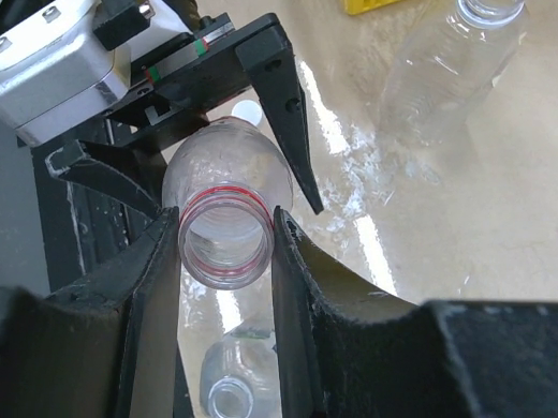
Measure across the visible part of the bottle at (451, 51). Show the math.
True span ≈ 7.2 cm
Edges: (417, 27), (495, 81)
Span in the image = √((495 - 417)² + (81 - 27)²) = 95 px
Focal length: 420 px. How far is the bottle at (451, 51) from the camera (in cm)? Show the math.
Depth = focal length · true span / span in the image = 420 · 7.2 / 95 = 31.8 cm
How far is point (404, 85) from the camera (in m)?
0.374
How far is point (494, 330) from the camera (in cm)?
3.2
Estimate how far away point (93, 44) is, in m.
0.128
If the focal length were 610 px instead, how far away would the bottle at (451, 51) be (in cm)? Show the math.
Depth = focal length · true span / span in the image = 610 · 7.2 / 95 = 46.2 cm
